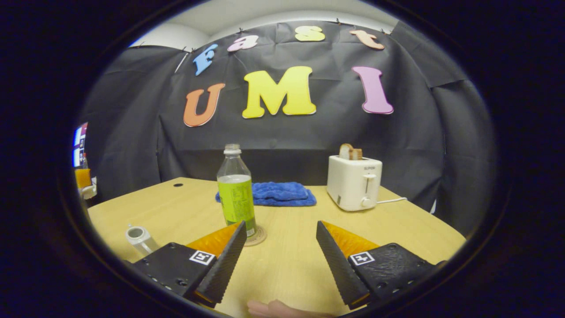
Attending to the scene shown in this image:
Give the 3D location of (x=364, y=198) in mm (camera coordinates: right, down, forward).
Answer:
(230, 118, 344)

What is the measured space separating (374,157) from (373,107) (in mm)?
262

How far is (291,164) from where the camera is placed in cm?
64.6

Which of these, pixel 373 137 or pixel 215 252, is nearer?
pixel 215 252

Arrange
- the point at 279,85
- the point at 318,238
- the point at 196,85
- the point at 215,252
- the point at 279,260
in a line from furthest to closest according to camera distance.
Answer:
the point at 196,85
the point at 279,85
the point at 279,260
the point at 318,238
the point at 215,252

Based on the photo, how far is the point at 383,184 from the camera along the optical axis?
0.552 metres

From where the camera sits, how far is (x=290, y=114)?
2.034 ft

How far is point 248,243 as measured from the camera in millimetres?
239

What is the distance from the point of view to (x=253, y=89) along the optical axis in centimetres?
64.9

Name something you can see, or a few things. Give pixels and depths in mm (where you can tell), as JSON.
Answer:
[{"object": "teapot", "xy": [140, 237]}, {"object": "counter", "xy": [287, 265], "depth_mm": 180}, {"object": "coaster", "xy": [256, 236], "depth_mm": 256}]

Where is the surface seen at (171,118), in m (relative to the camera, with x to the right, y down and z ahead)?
(-0.867, -0.382, 0.783)

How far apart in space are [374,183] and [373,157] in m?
0.280

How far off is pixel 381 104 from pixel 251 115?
0.637 m

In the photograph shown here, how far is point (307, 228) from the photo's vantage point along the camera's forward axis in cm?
30.8

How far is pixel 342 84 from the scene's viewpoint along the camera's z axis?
0.536 metres

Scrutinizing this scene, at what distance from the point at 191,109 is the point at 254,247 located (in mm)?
978

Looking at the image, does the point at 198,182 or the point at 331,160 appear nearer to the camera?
the point at 331,160

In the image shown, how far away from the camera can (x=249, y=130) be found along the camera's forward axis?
670 millimetres
